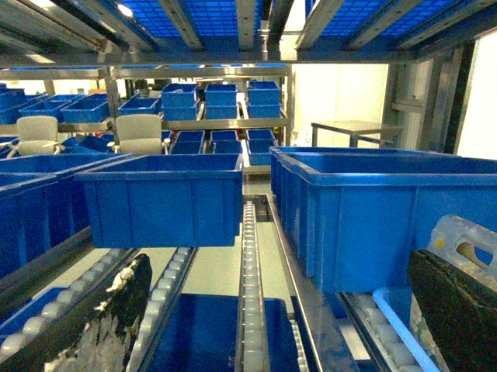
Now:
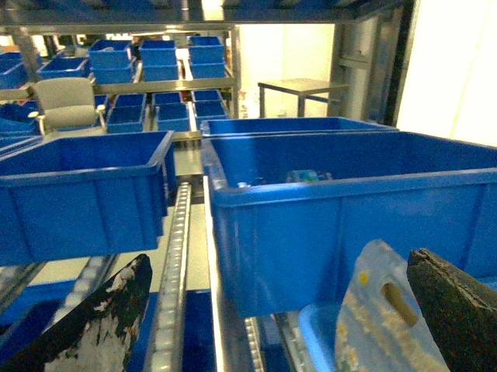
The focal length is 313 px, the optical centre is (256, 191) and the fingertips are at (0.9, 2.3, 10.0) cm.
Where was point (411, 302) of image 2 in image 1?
[484, 251]
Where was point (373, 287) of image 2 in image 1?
[448, 248]
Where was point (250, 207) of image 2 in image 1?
[338, 188]
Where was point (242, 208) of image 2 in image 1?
[331, 188]
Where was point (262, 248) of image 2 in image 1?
[345, 226]
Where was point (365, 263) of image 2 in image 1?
[440, 231]
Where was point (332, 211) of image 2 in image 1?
[407, 200]
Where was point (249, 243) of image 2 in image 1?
[334, 221]
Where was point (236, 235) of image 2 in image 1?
[323, 214]
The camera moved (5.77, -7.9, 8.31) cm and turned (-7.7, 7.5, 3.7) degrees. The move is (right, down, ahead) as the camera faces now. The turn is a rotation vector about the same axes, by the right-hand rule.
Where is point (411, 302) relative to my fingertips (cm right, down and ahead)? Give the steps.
Same point in image 1: (484, 251)
Lens distortion: small
Corrected for the turn = (484, 251) rotated by (7.7, -7.5, -3.7) degrees = (426, 193)
Shift in y = 193 - 302 = -109 px
Pixels from centre = 193 - 191 = 2 px
Depth = (focal length * move down - pixels from centre * move ahead) / shift = (313 * (-7.9) - 2 * 8.31) / (-109) = (-2472.7 - 16.62) / (-109) = -2489.32 / (-109) = 22.8 cm
Right of the camera ~ 11.4 cm
Down from the camera ~ 8.2 cm
Offset = (right, down, depth) - fingertips = (11.4, 8.2, 22.8) - (0.9, 2.3, 10.0) = (10.5, 5.9, 12.8) cm
Between the fingers? no
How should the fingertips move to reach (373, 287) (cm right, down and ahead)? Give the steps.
Same point in image 1: (448, 248)
Lens distortion: small
Corrected for the turn = (448, 248) rotated by (7.7, -7.5, -3.7) degrees = (395, 193)
Shift in y = 193 - 287 = -94 px
Pixels from centre = 193 - 191 = 2 px
Depth = (focal length * move down - pixels from centre * move ahead) / shift = (313 * (-7.9) - 2 * 8.31) / (-94) = (-2472.7 - 16.62) / (-94) = -2489.32 / (-94) = 26.5 cm
Right of the camera ~ 9.9 cm
Down from the camera ~ 8.3 cm
Offset = (right, down, depth) - fingertips = (9.9, 8.3, 26.5) - (0.9, 2.3, 10.0) = (9.0, 6.0, 16.5) cm
Between the fingers? no
